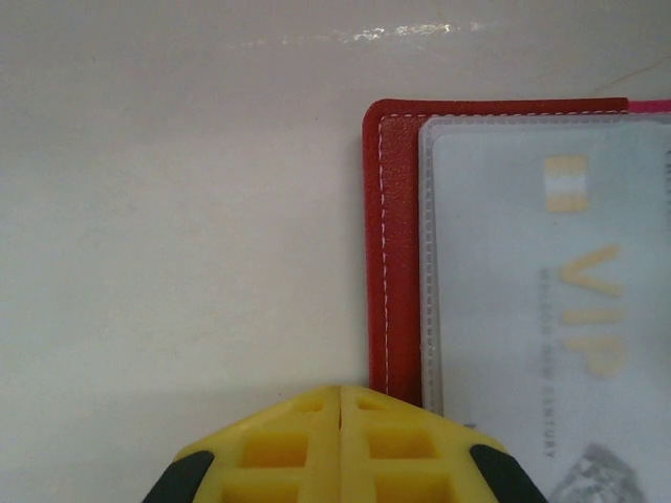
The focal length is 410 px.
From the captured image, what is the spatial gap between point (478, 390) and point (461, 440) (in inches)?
0.81

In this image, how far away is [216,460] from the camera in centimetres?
6.1

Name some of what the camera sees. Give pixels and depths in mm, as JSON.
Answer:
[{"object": "open red stitched card holder", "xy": [394, 252], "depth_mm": 84}, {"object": "pale VIP credit card", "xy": [571, 283], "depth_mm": 83}]

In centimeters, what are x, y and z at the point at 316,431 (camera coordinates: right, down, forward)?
(-0.3, 3.1, 7.0)

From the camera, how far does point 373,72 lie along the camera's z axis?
86 mm

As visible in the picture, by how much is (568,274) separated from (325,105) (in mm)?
61

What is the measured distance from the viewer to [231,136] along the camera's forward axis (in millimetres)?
87

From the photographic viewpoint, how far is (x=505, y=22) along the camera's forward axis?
0.280 ft

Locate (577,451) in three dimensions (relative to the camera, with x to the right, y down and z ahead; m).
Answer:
(0.050, 0.041, 0.084)

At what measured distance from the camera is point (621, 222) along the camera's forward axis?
0.272 ft

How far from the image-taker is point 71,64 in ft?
0.287

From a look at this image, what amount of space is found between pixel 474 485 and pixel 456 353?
3.2cm

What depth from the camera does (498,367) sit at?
3.29 inches

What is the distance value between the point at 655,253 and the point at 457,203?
42 mm

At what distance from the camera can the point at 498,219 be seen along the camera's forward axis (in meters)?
0.083
